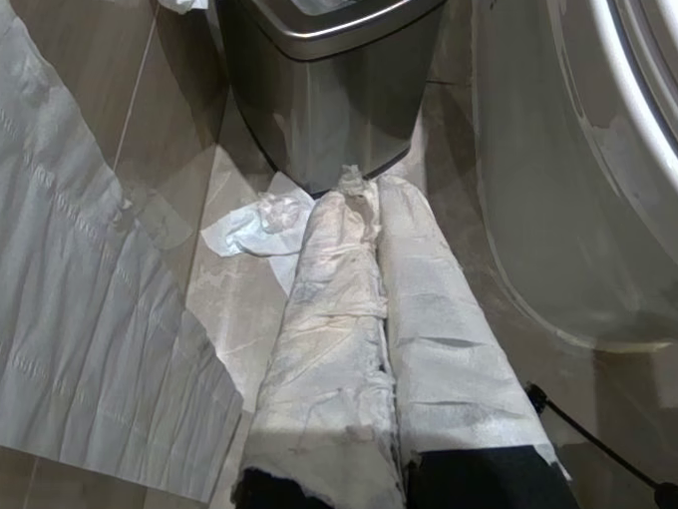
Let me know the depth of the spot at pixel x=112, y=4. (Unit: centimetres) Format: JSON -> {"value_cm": 45.1}
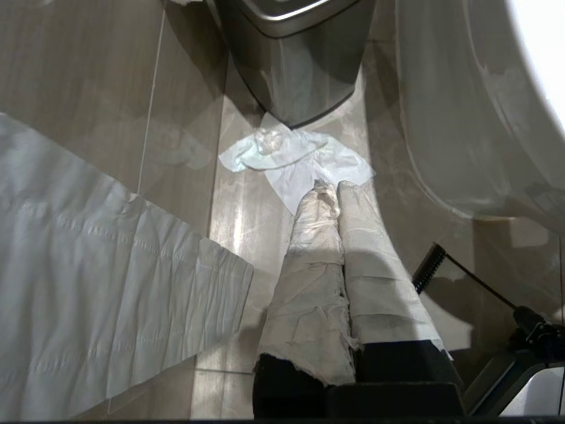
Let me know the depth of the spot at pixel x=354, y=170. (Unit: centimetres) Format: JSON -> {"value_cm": 68.7}
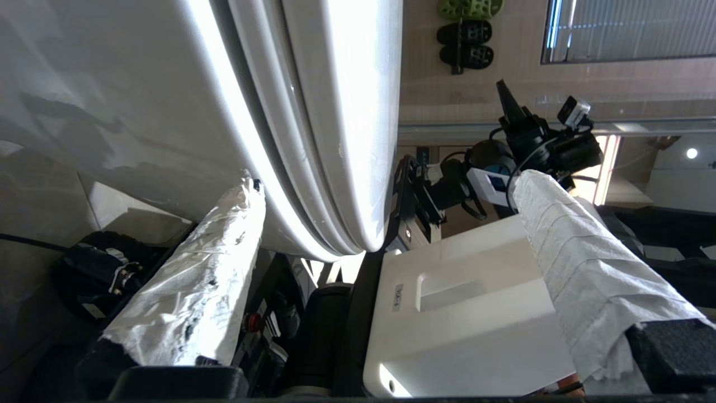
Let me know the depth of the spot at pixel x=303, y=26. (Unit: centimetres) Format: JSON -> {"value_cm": 11.5}
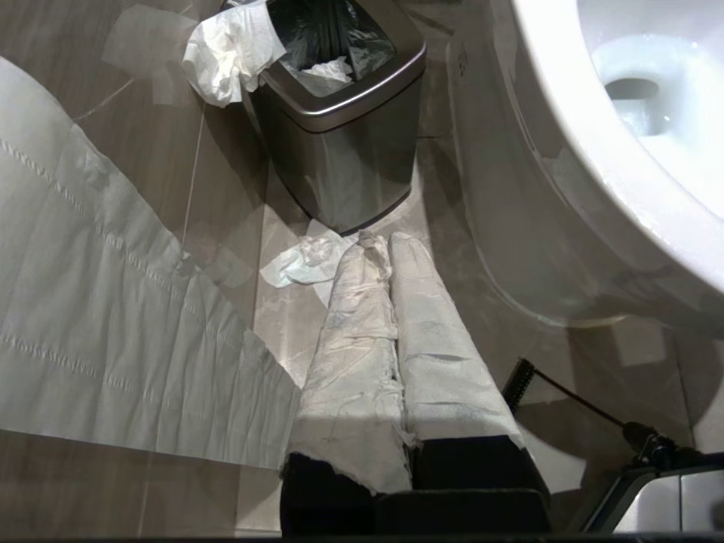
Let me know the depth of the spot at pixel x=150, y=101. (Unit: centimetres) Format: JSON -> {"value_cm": 41.9}
